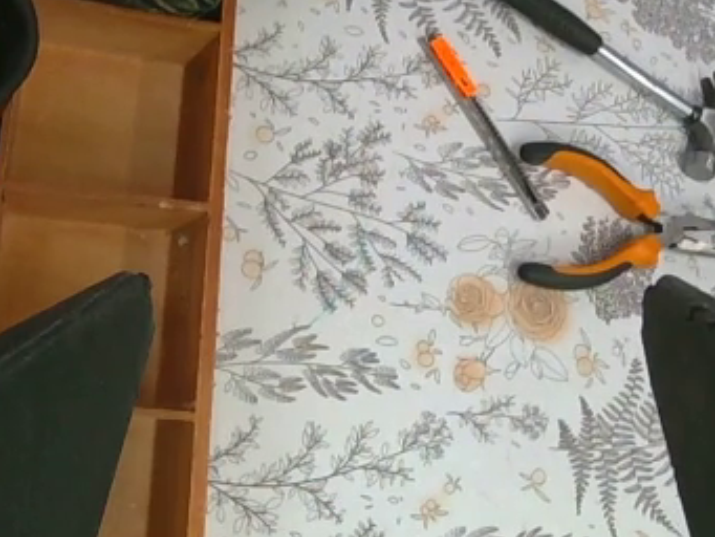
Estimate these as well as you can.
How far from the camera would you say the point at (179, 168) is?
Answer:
39.1 cm.
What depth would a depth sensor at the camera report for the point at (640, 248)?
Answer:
46.0 cm.
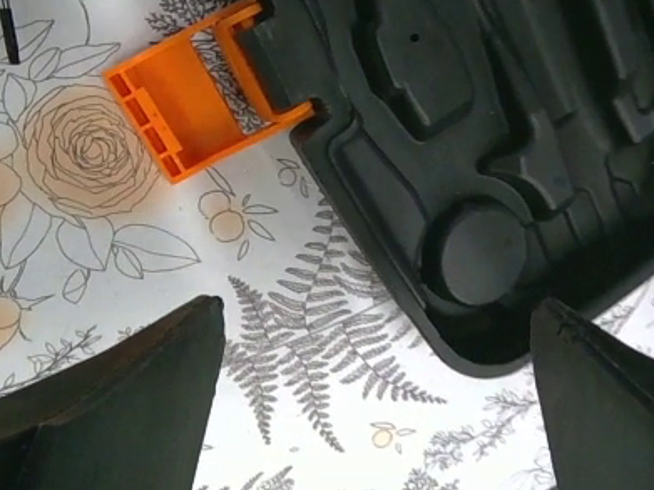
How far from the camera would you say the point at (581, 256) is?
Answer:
24.1 cm.
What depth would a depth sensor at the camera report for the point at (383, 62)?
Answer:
19.0 cm.
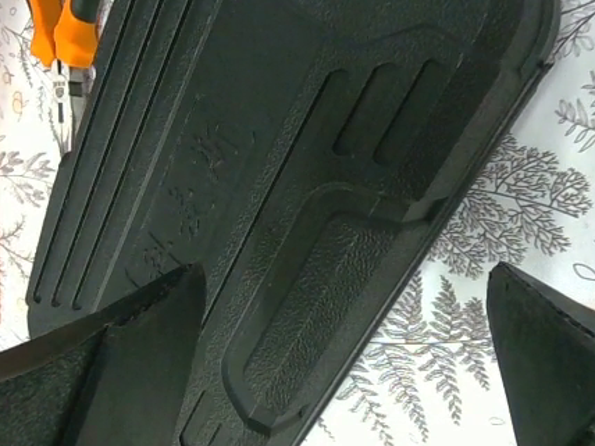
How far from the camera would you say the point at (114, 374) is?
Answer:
9.6 cm.
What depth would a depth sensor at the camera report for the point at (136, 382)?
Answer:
10.5 cm.
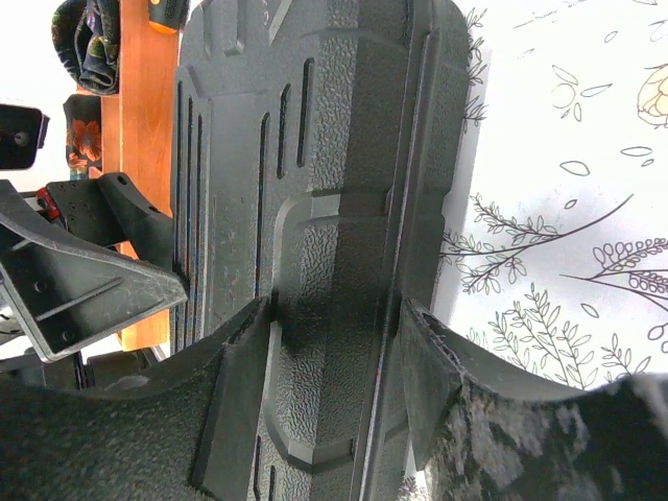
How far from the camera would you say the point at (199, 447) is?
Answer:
6.8 cm.
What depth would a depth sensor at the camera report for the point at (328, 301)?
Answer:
12.6 cm.
